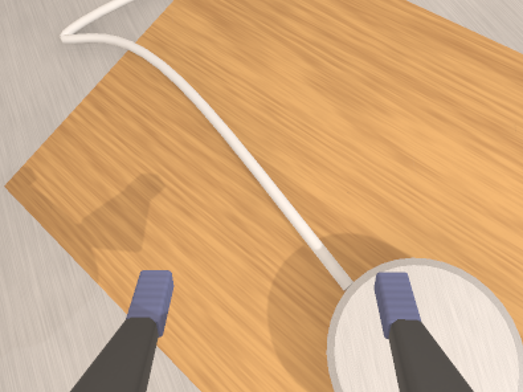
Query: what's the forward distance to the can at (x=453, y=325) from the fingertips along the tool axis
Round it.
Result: Approx. 3 centimeters.
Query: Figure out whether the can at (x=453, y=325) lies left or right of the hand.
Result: Right.
